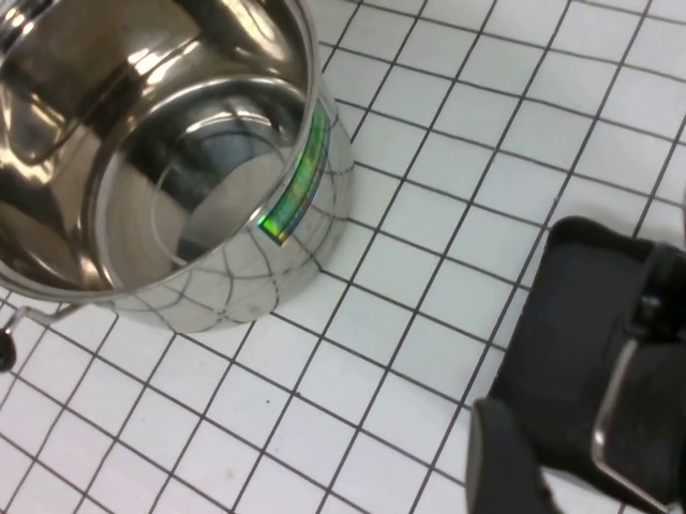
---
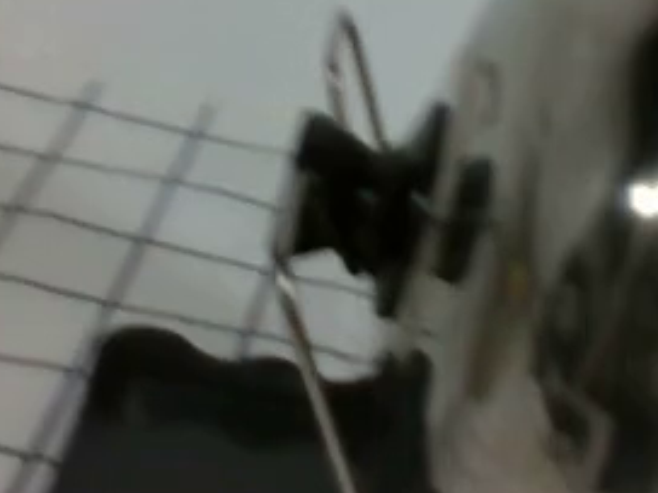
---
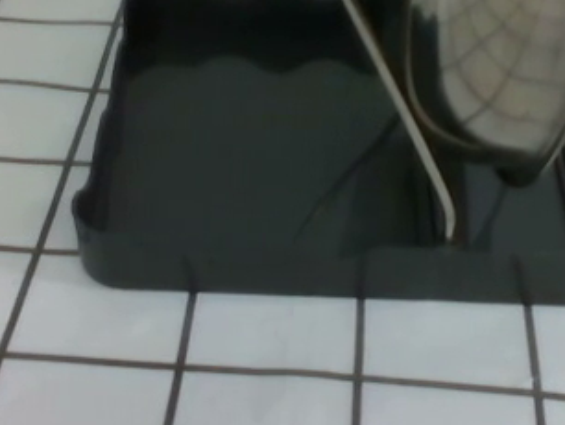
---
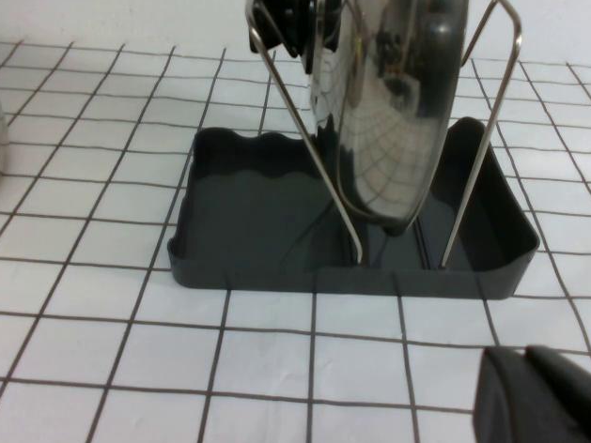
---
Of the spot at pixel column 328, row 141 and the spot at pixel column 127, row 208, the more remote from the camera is the spot at pixel column 127, row 208.
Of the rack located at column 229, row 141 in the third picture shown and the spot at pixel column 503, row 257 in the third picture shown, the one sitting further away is the rack located at column 229, row 141 in the third picture shown.
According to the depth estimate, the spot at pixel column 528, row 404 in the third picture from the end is 26.3 centimeters from the camera.
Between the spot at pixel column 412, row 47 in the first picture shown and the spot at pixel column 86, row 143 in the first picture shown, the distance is 23.8 centimeters.
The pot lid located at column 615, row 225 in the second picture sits 23.7 centimeters from the camera.
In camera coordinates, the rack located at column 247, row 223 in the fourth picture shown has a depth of 37.4 centimeters.
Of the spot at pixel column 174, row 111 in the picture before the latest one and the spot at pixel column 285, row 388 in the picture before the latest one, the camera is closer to the spot at pixel column 285, row 388 in the picture before the latest one.
